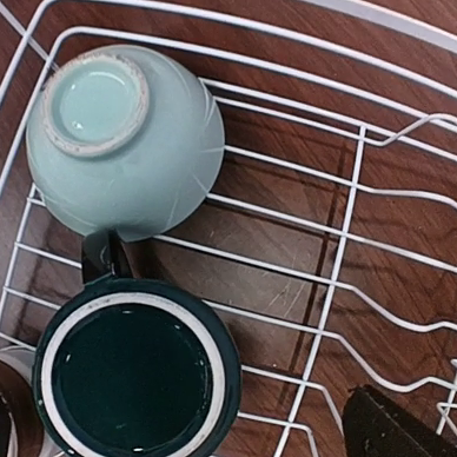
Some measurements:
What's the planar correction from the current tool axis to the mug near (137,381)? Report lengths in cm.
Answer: The sideways and vertical offset from the gripper's axis to the mug near (137,381) is 1.4 centimetres left and 2.8 centimetres down.
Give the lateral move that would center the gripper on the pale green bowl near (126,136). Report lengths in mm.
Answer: For the pale green bowl near (126,136): 21 millimetres left.
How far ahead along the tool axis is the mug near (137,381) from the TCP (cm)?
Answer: Around 3.8 centimetres forward.
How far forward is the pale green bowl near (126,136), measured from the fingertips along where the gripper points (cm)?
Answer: 10.6 centimetres from the fingertips.
